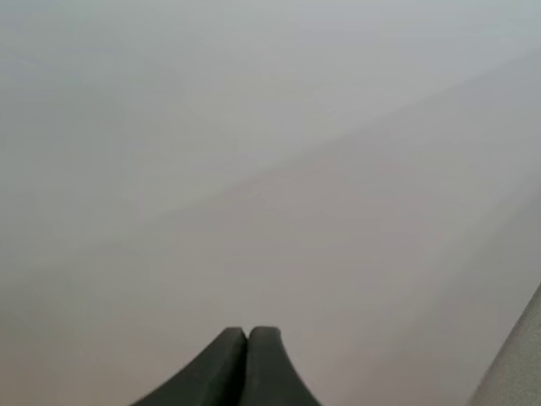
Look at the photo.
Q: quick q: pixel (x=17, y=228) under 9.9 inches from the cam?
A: no
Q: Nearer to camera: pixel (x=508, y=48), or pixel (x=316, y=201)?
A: pixel (x=508, y=48)
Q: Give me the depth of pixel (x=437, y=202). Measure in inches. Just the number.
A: 18.2
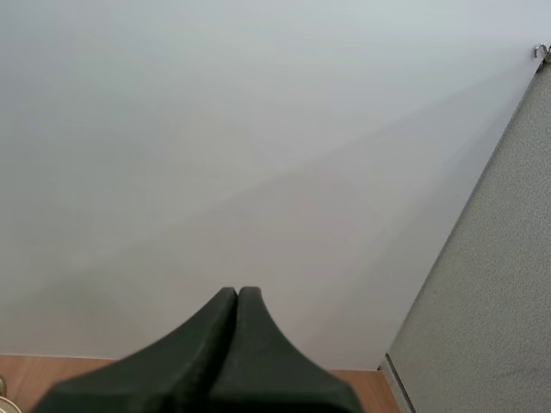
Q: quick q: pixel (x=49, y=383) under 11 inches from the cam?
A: no
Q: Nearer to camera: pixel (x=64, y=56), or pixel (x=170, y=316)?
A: pixel (x=64, y=56)
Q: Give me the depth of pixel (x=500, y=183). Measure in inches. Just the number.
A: 18.4
